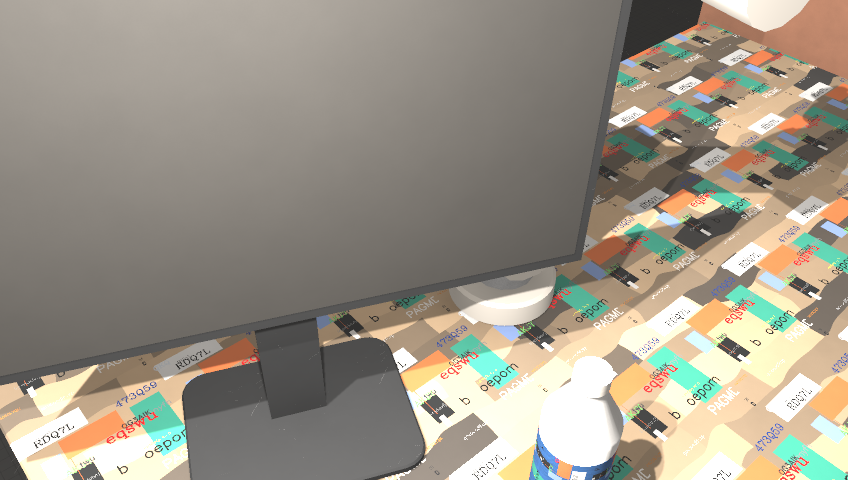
Q1. Compute the depth of the bottle seen at (579, 427) in camera coordinates.
A1. Maybe 60.1 cm.

Q2. If you measured from the camera, would the point at (831, 115) or the point at (305, 427) be closer?
A2. Pretty sure it's the point at (305, 427).

Q3. what depth is the point at (496, 93) at
A3. Estimated at 59.1 cm.

Q4. How far is the point at (307, 417) from where the picture was taken?
A4. The camera is 77.4 cm from the point at (307, 417).

Q5. Tell me the distance between the bottle seen at (579, 427) and the point at (305, 427).
A5. Straight line: 29.0 cm.

Q6. What's the z-distance of the point at (260, 318) from the camera?
A6. I'd estimate 66.5 cm.

Q7. Depth estimate for the point at (310, 328), please.
A7. It's 70.6 cm away.

Q8. What is the depth value of the point at (625, 449)?
A8. Close to 76.2 cm.

